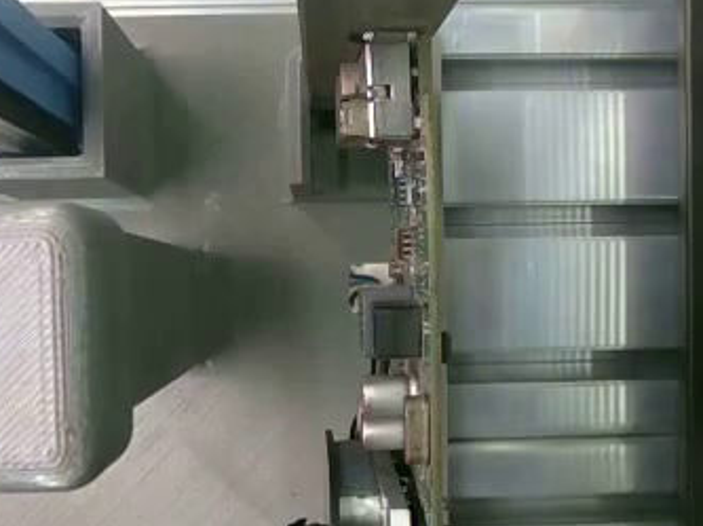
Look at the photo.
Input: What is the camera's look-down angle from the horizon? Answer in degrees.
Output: ~86°
